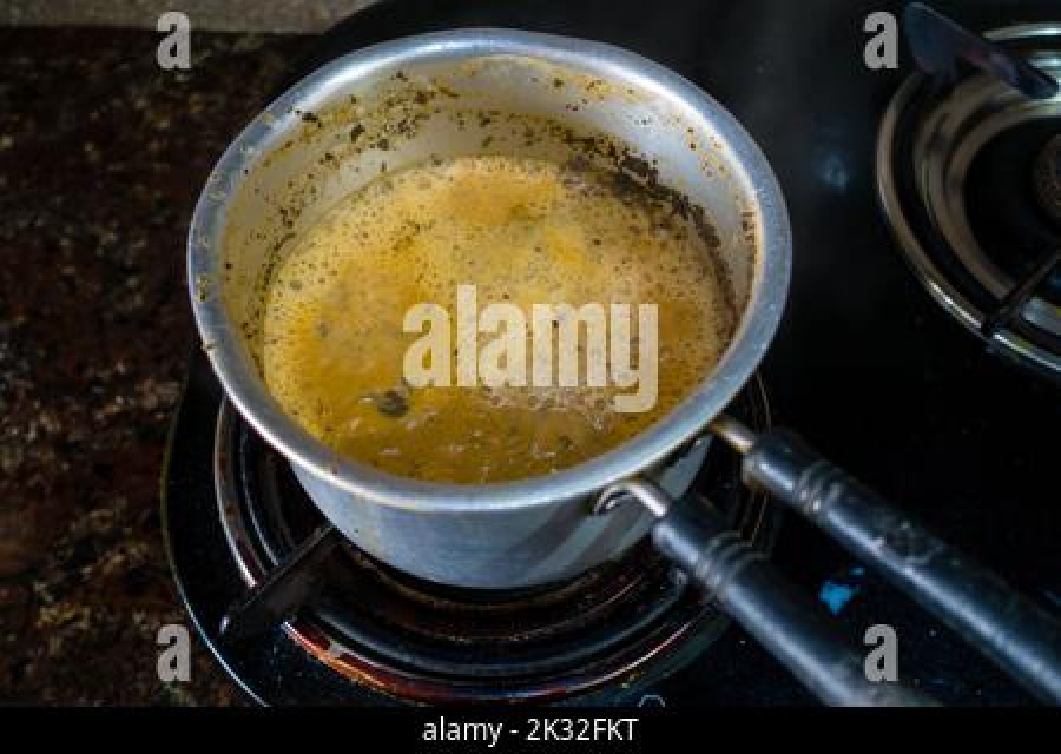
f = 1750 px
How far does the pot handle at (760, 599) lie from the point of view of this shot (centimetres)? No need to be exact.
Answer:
41
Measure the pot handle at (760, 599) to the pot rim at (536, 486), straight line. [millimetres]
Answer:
60
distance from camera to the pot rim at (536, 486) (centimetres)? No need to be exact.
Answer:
43
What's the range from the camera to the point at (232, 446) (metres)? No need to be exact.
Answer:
0.53
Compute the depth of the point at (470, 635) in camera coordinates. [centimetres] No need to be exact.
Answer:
50
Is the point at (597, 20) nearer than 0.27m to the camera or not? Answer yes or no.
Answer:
No.
